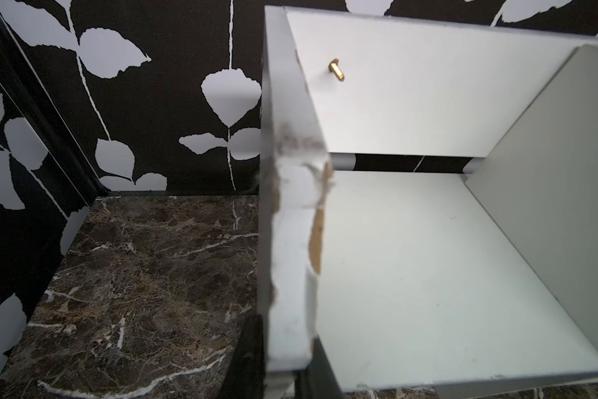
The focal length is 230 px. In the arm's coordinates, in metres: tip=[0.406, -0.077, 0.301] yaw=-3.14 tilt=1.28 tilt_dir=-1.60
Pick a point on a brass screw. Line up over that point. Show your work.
Brass screw: pixel (333, 67)
Where the gripper would land: (280, 325)
Offset right in the picture ≈ 0.025 m
Offset up in the picture ≈ 0.114 m
Picture right, in the arm's axes = (cos(yaw), sin(yaw)) = (cos(-3.14), sin(-3.14)) = (-1.000, -0.002)
Picture up, in the arm's axes = (-sin(yaw), cos(yaw)) = (0.002, -1.000)
Move = offset right × picture right + offset up × picture up = 0.025 × (-1.000, -0.002) + 0.114 × (0.002, -1.000) = (-0.025, -0.114) m
Goal = tip + move = (0.406, -0.077) + (-0.025, -0.114) = (0.381, -0.191) m
Length of the move = √((-0.025)² + (-0.114)²) = 0.117 m
Already lined up (within 0.02 m)? 0.117 ≥ 0.02, so no
